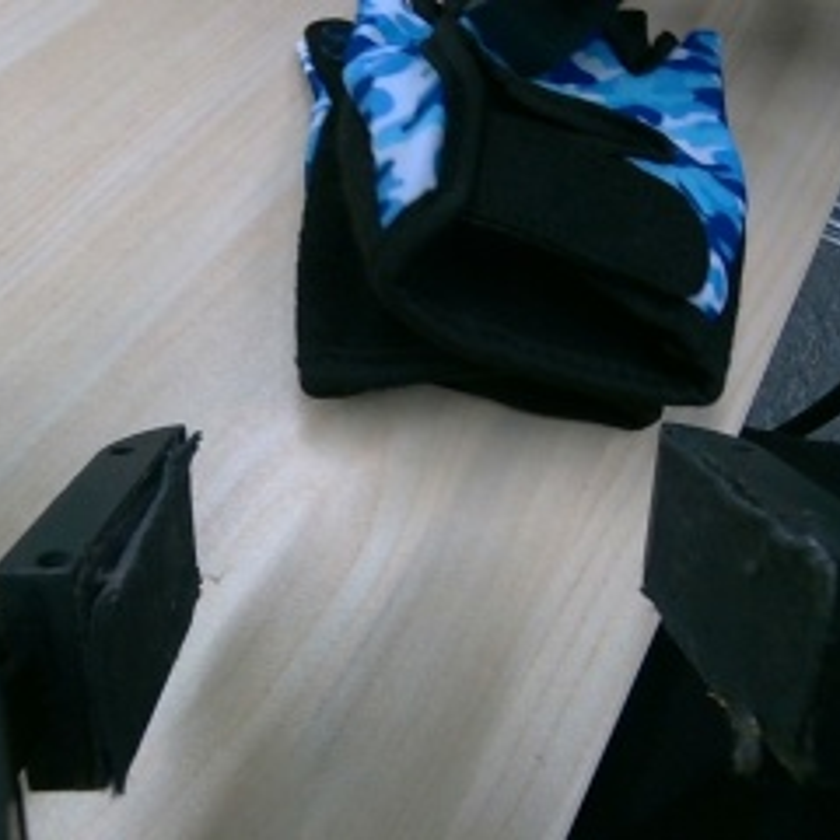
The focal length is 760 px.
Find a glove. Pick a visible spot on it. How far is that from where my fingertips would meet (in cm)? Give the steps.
Where the fingertips would meet: at (429, 470), depth ≈ 11.4 cm
Glove: at (519, 250), depth ≈ 13.4 cm
Ahead = object depth − fingertip depth = 13.4 − 11.4 = 2.0 cm
Right of the fingertips ≈ 1.8 cm
Down from the fingertips ≈ -3.7 cm
Total distance = √(ahead² + right² + down²) = √(2.0² + 1.8² + (-3.7)²) = 4.6 cm
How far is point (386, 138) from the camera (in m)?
0.143
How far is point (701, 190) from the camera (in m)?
0.140
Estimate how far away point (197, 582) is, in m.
0.098
